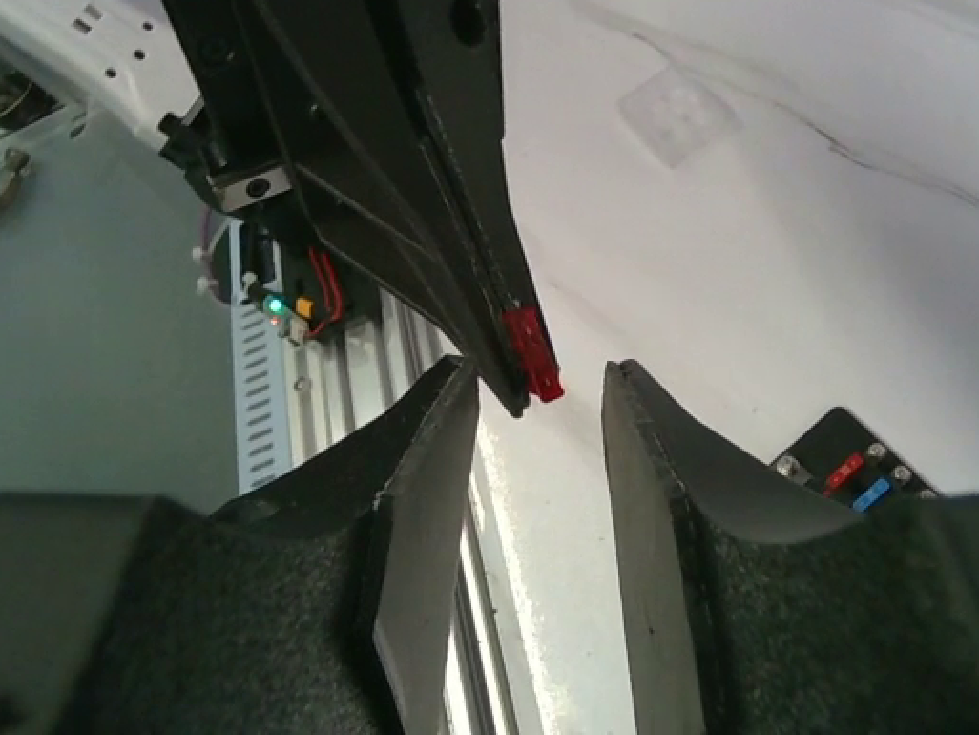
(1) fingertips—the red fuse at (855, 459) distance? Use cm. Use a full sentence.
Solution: The red fuse at (855, 459) lies roughly 26.0 centimeters from the fingertips.
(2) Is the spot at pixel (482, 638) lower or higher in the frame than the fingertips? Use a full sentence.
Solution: The spot at pixel (482, 638) is lower in the frame.
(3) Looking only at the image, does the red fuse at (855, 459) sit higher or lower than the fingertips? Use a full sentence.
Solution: The red fuse at (855, 459) is lower in the image.
